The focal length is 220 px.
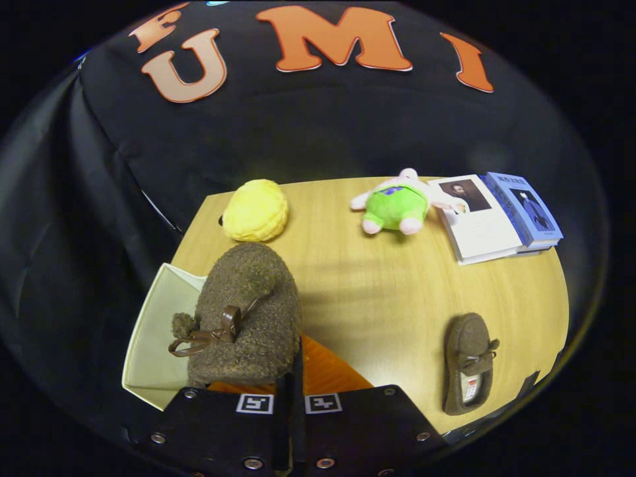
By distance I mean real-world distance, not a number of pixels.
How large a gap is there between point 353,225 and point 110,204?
86.7 cm

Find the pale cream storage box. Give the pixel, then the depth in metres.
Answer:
[152, 344], 0.213 metres

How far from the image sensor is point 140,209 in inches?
26.50

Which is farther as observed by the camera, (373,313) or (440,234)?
(440,234)

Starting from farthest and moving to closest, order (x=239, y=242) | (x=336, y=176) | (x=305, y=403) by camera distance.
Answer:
(x=336, y=176)
(x=239, y=242)
(x=305, y=403)

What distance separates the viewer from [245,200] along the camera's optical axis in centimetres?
44.6

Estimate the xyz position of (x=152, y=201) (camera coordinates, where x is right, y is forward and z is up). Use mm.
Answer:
(-725, 747, 203)

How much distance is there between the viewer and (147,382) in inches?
6.79

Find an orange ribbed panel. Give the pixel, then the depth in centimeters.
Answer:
[328,371], 8.9 centimeters

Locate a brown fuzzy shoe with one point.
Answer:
(248, 311)

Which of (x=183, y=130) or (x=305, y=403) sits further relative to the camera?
(x=183, y=130)

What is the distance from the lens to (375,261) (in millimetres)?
429

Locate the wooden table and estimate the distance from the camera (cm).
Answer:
(391, 292), 37.8 cm

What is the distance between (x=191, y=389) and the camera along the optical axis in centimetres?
5.4

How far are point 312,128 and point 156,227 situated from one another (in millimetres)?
789

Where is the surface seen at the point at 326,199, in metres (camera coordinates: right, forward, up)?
(0.026, 0.578, 0.122)

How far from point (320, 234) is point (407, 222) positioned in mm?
202

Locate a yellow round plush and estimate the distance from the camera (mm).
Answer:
[255,211], 435 mm

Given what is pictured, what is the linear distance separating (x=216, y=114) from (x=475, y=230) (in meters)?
0.774

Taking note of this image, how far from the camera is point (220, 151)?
0.619 meters

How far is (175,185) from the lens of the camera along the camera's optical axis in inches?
28.93

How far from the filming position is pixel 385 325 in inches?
13.30
